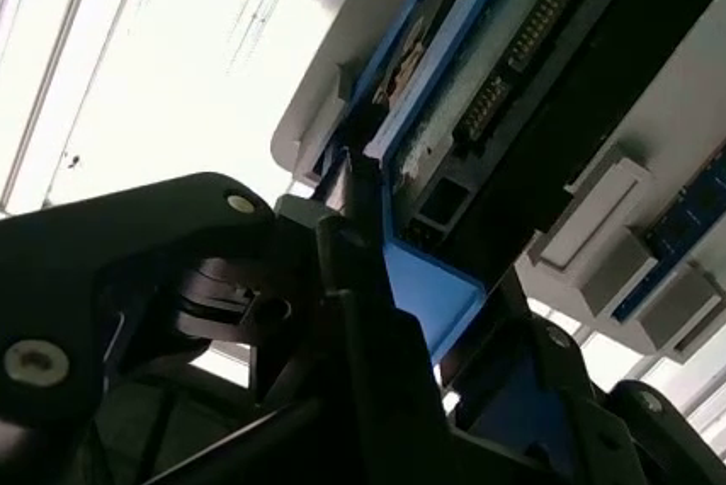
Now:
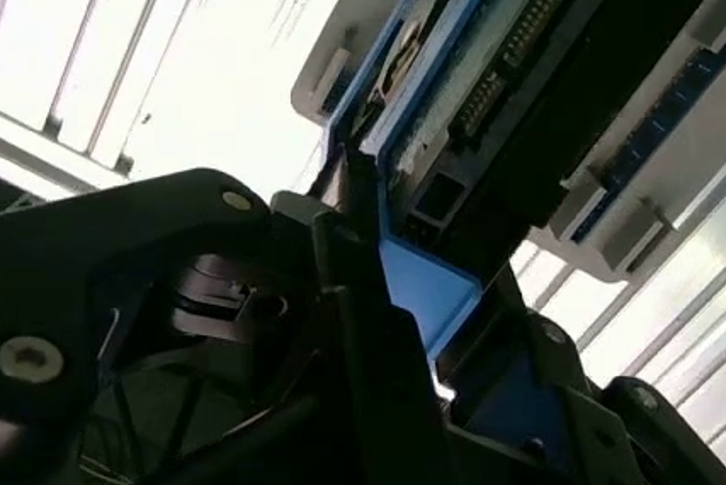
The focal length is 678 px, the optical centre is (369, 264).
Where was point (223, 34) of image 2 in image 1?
[165, 58]
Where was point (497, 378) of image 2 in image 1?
on the gripper
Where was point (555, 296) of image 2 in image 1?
hidden
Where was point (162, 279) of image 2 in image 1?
on the gripper
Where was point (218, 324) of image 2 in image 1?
moved
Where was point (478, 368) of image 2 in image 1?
on the gripper
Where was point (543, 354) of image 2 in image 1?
on the gripper
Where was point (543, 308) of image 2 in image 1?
hidden
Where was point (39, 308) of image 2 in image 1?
on the gripper
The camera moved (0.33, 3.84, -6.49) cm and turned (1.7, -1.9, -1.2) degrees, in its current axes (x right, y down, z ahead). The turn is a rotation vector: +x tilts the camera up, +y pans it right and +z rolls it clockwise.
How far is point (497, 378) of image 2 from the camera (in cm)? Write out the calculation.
Match in image 1: it moves with the camera, so can't triangulate
Depth by eye ≈ 12.3 cm
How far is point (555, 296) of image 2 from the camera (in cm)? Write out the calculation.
Match in image 1: hidden, so can't triangulate
Depth by eye ≈ 39.1 cm
